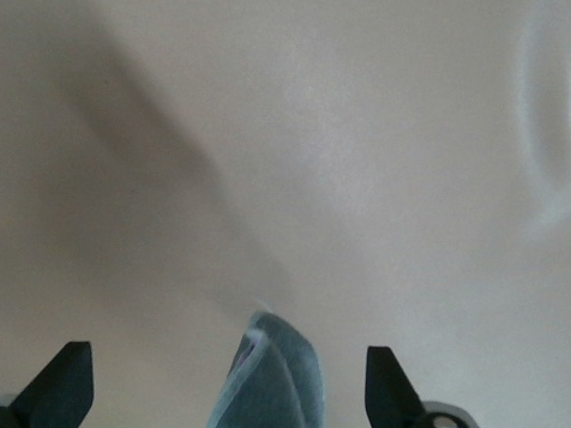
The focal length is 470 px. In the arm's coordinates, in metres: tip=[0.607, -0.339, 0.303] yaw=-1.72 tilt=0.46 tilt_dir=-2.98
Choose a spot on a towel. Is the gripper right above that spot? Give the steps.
Towel: pixel (275, 408)
Going straight down, the gripper lands at: (194, 101)
Error right in the picture ≈ 0.023 m
Error up in the picture ≈ -0.069 m
Picture right, in the arm's axes = (cos(yaw), sin(yaw)) = (cos(-1.72), sin(-1.72)) = (-0.149, -0.989)
Picture up, in the arm's axes = (-sin(yaw), cos(yaw)) = (0.989, -0.149)
Move = error right * picture right + error up * picture up = 0.023 * (-0.149, -0.989) + (-0.069) * (0.989, -0.149) = (-0.072, -0.012) m
Target = tip + move = (0.607, -0.339) + (-0.072, -0.012) = (0.535, -0.351) m
Length of the move = sqrt((-0.072)^2 + (-0.012)^2) = 0.073 m
Lined up (within 0.02 m)? 0.073 >= 0.02, so no
